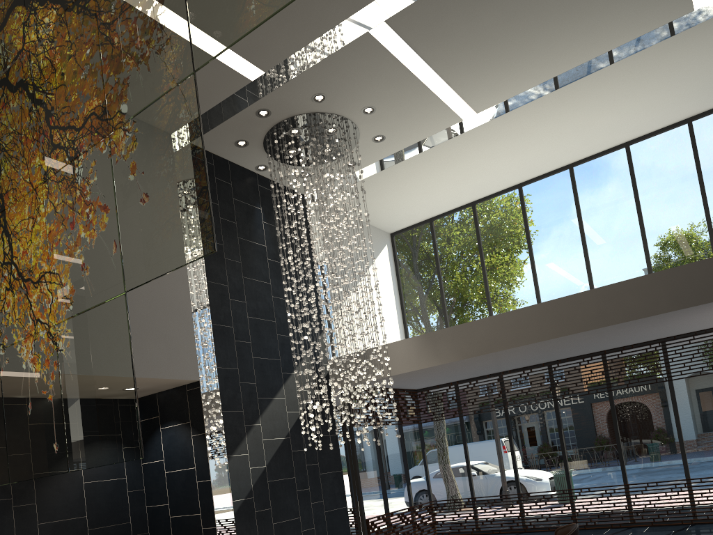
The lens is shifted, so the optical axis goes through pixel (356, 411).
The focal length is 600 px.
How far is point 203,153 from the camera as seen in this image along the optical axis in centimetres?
181

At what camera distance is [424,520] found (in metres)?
11.1

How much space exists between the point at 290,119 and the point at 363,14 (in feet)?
6.02

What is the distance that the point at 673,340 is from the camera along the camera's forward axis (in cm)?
902

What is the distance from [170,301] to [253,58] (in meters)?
2.77

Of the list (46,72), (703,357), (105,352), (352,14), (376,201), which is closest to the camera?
(105,352)

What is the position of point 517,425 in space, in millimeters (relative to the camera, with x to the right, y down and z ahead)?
(2793, 233, 10402)

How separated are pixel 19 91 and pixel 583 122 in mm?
8199

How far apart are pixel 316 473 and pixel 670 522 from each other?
17.6ft

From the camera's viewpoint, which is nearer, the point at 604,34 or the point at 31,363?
the point at 31,363

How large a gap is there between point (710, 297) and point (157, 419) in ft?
22.1

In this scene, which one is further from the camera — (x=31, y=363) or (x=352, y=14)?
(x=352, y=14)

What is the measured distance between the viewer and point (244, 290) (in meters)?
8.14

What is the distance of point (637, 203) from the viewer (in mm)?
9276

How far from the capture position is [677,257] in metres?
8.99

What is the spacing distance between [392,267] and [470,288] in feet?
5.51

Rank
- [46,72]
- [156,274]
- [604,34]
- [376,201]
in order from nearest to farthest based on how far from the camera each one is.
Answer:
1. [156,274]
2. [46,72]
3. [604,34]
4. [376,201]

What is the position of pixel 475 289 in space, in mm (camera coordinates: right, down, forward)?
(2143, -2208, 10838)

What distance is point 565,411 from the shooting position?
9.94 m

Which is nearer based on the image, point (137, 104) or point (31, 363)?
point (137, 104)

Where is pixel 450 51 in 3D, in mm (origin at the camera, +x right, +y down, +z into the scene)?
(1041, -4007, 6675)

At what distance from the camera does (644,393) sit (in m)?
9.26

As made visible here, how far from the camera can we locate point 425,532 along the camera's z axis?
1107 cm
